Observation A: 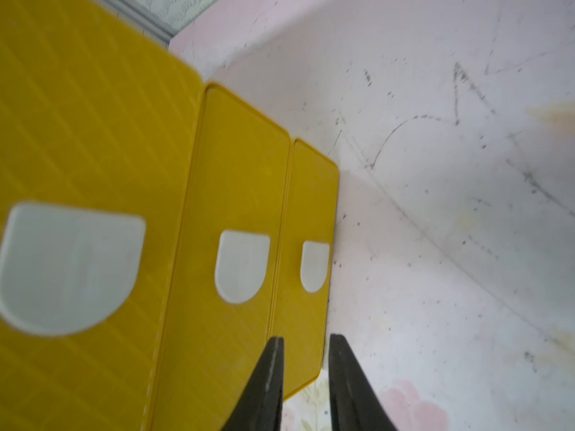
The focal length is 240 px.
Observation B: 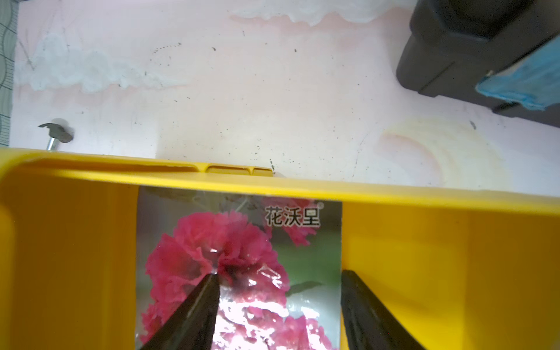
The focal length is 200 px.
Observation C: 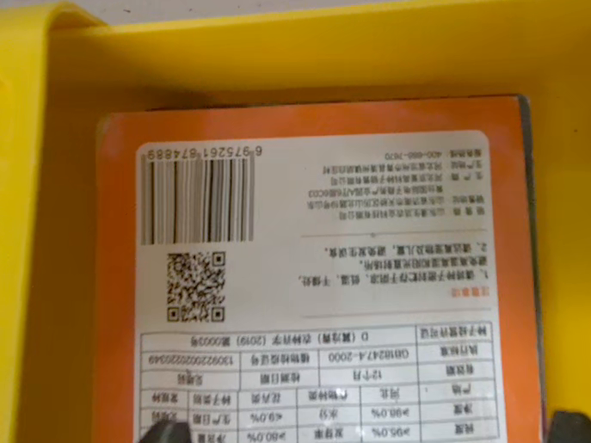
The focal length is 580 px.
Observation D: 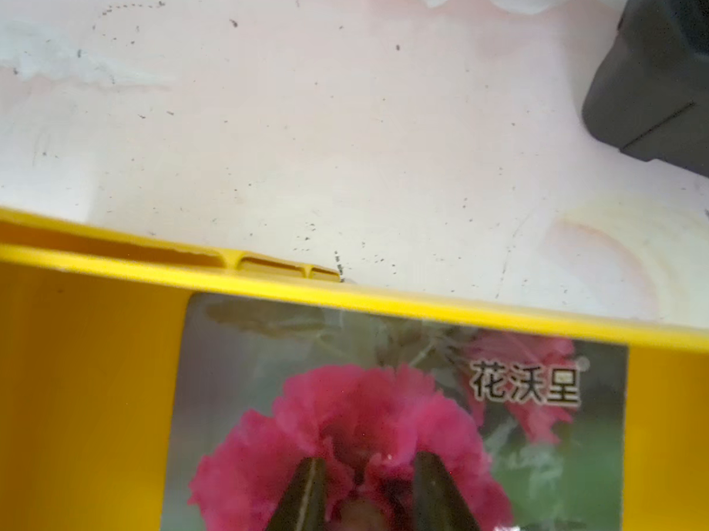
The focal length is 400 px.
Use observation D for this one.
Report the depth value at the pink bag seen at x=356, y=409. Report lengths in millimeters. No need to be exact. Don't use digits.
ninety-seven millimetres
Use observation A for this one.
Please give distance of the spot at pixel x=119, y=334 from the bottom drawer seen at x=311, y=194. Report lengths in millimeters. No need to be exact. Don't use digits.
one hundred forty-six millimetres
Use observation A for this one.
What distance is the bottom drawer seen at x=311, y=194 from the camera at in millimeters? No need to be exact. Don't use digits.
two hundred three millimetres
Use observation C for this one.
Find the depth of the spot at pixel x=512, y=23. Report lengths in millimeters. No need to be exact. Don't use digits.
one hundred seven millimetres
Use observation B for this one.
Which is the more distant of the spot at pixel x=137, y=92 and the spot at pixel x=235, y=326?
the spot at pixel x=137, y=92
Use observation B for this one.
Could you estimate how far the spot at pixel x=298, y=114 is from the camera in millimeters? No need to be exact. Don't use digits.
two hundred fifty-three millimetres
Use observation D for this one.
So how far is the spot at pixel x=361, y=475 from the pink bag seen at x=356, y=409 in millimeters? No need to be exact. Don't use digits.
fourteen millimetres
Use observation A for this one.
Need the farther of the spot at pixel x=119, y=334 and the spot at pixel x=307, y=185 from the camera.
the spot at pixel x=307, y=185
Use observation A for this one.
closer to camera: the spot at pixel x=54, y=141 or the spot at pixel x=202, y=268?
the spot at pixel x=54, y=141
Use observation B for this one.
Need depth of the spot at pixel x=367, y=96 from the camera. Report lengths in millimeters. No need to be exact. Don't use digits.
two hundred thirty-two millimetres
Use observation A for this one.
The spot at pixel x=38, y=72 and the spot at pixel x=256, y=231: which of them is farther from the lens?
the spot at pixel x=256, y=231
